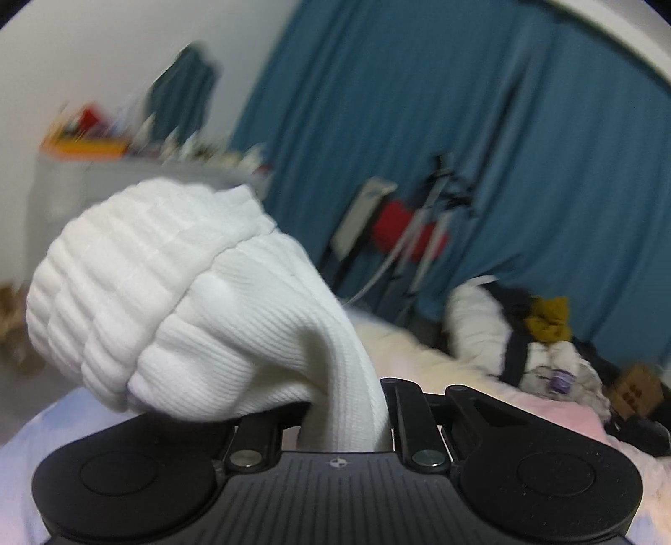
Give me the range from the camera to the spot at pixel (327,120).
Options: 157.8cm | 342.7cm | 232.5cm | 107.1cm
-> 157.8cm
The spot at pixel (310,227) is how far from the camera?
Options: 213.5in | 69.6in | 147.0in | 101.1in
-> 69.6in
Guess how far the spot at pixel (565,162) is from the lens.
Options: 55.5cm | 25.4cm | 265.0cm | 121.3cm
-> 121.3cm
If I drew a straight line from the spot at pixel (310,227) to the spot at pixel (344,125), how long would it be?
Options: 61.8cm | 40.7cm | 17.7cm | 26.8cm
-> 61.8cm
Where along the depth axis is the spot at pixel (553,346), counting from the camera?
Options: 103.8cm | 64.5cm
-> 103.8cm
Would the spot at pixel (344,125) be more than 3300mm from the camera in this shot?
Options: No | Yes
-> No
